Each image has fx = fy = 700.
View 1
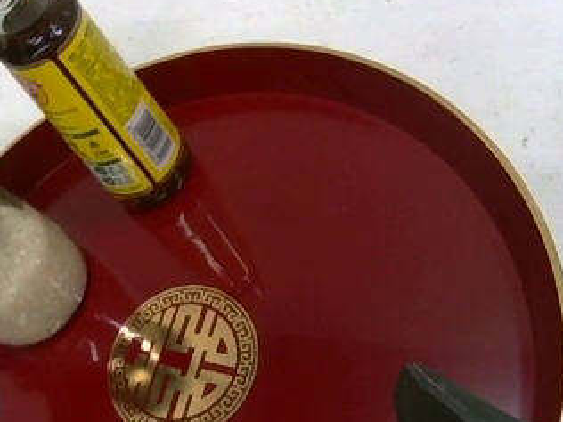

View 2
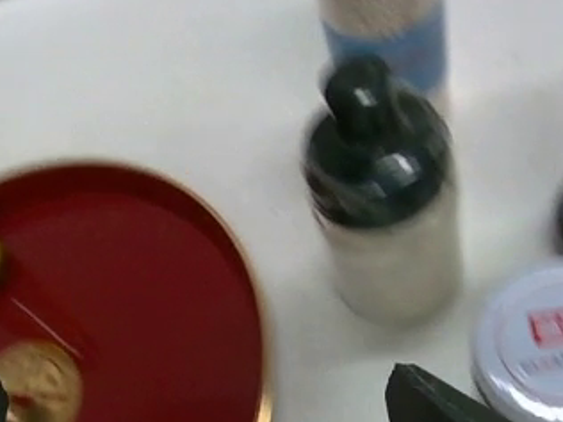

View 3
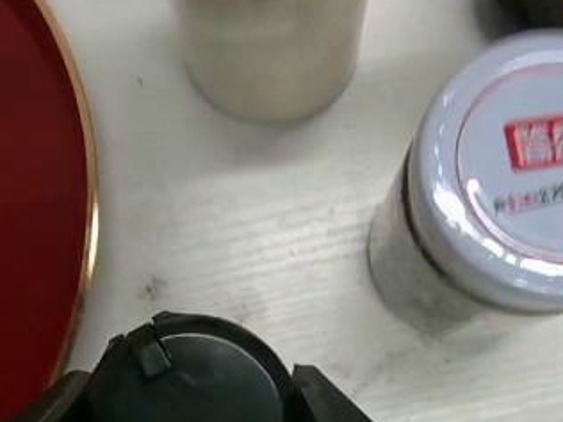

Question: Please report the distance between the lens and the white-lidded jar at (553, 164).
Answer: Around 160 millimeters

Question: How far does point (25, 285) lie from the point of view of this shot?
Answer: Around 243 millimeters

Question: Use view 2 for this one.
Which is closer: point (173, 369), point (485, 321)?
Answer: Point (485, 321)

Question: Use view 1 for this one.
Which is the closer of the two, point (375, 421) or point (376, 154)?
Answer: Point (375, 421)

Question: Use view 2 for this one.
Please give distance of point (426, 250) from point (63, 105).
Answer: Around 317 millimeters

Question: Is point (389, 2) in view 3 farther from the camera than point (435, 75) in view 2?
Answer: No

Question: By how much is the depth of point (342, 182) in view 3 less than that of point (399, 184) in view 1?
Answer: 50 millimeters

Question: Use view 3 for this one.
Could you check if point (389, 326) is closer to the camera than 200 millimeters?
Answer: No

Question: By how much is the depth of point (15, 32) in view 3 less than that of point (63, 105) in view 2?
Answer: 242 millimeters

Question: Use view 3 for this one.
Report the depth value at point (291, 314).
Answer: Around 244 millimeters

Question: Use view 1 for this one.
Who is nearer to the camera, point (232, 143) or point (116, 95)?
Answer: Point (116, 95)

